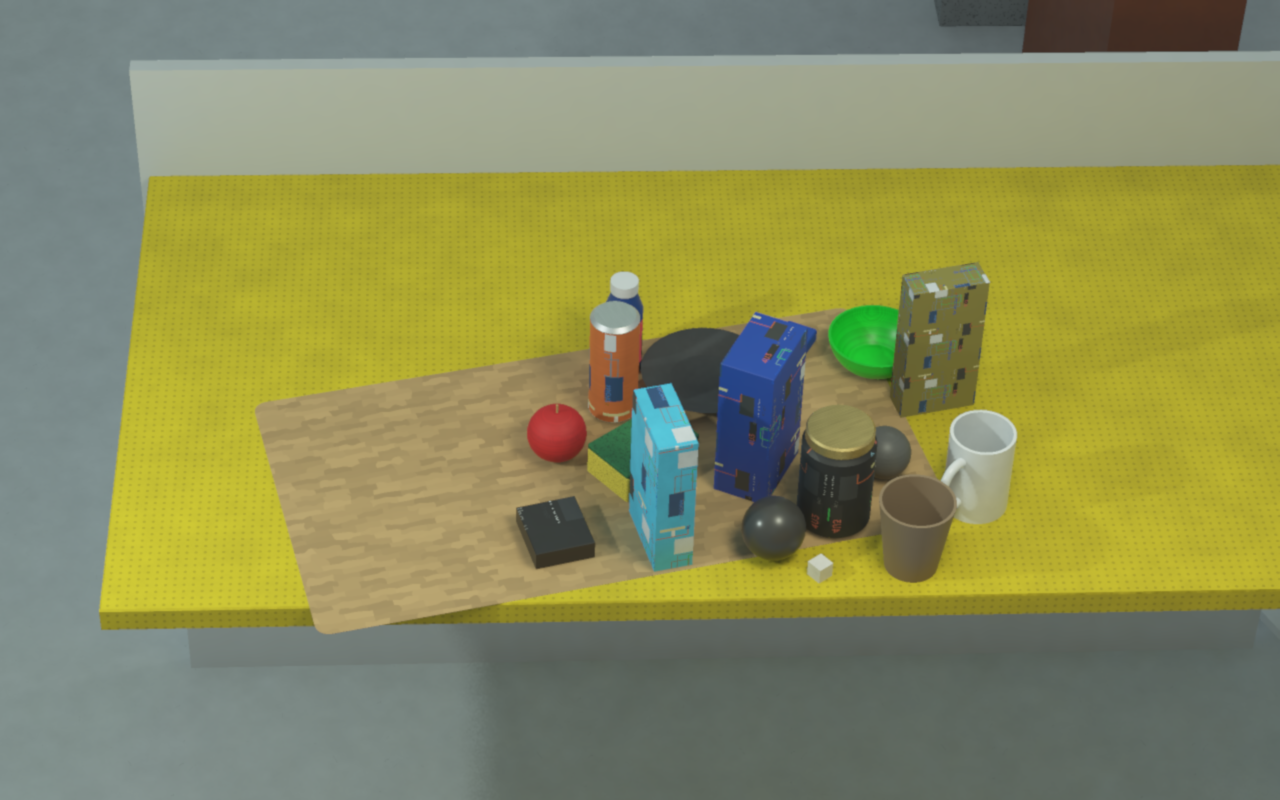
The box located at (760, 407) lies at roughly 3.16 m from the camera.
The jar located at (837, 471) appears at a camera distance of 3.15 m.
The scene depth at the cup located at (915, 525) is 3.19 m.
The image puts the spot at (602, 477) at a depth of 3.26 m.
